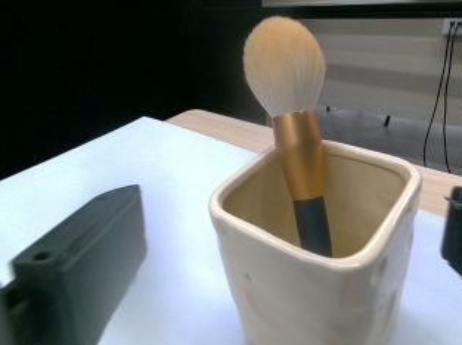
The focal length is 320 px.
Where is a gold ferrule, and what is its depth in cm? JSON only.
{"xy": [295, 124], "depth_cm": 16.0}
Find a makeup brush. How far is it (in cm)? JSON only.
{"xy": [282, 56], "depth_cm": 15.2}
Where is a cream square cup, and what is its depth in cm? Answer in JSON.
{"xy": [318, 301], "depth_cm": 12.3}
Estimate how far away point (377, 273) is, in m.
0.118
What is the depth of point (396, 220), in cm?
12.4
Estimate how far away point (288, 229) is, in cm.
21.8
